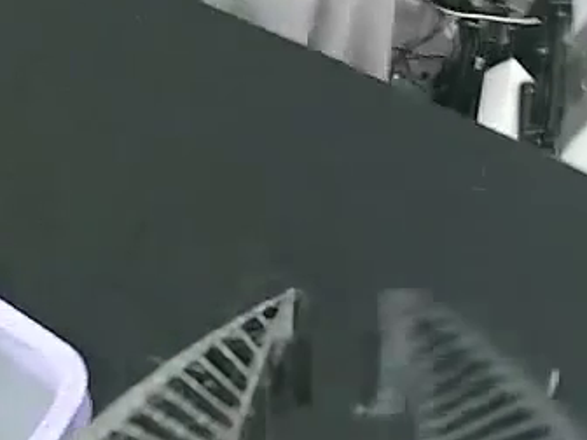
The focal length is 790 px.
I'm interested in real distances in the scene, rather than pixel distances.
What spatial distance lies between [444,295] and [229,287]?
0.397 feet

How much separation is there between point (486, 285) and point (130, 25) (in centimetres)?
26.9

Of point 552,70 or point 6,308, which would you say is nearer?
point 6,308

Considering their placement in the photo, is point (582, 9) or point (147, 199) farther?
point (582, 9)

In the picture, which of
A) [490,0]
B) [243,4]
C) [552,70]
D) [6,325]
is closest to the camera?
[6,325]

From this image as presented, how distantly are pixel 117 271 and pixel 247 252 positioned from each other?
2.63 inches

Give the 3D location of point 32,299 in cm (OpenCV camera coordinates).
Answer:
(-12.4, 3.8, 39.5)

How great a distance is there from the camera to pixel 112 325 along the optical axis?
1.295 ft

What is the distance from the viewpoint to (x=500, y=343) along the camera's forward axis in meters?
0.435

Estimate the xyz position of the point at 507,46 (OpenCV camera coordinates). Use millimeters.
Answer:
(454, -369, 1633)

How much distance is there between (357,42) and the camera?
853mm

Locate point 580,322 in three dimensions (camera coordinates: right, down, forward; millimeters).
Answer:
(168, 60, 454)

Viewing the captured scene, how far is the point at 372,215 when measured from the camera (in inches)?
18.11

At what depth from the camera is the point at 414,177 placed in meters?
0.482

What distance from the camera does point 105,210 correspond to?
0.427 metres

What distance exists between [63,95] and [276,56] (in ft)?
0.441

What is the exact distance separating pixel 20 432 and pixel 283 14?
50.7 cm

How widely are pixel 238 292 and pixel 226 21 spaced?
19.6 centimetres

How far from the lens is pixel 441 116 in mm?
514

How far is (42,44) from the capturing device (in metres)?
0.475

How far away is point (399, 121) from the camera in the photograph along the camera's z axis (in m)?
0.504

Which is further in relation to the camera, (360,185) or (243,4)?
(243,4)

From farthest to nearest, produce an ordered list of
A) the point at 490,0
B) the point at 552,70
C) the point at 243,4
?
the point at 490,0 → the point at 552,70 → the point at 243,4
